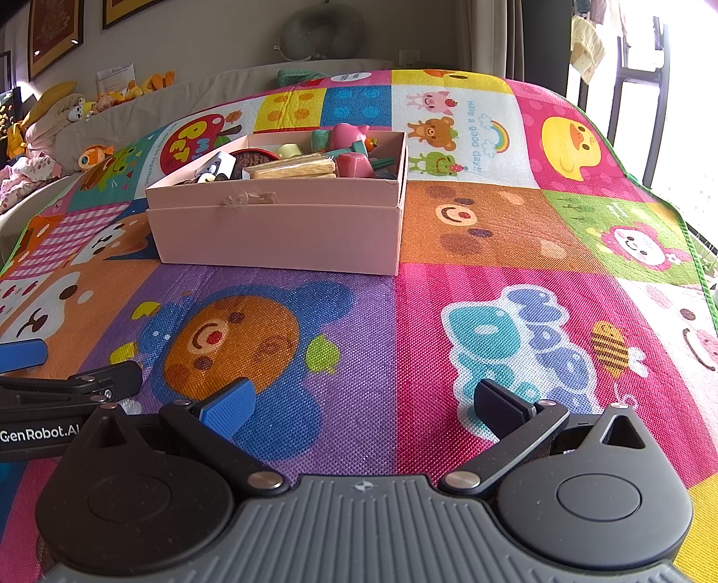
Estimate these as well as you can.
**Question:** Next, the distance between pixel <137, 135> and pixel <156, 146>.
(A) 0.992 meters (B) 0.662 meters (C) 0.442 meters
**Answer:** A

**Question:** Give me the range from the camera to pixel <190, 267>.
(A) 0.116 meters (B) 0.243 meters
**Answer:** B

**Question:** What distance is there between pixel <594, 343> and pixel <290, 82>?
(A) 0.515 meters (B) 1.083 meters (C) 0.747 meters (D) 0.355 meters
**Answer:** B

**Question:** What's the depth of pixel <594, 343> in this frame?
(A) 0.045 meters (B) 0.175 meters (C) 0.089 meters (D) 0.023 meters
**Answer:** B

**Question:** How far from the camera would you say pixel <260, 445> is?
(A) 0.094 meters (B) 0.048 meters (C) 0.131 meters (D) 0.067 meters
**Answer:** C

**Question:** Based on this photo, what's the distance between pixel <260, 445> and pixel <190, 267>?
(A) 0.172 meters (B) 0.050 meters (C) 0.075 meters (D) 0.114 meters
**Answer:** A

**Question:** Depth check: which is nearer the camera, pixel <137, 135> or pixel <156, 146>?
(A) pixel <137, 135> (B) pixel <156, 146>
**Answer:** B

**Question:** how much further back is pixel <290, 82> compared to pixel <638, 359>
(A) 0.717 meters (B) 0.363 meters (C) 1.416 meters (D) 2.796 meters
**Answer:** A

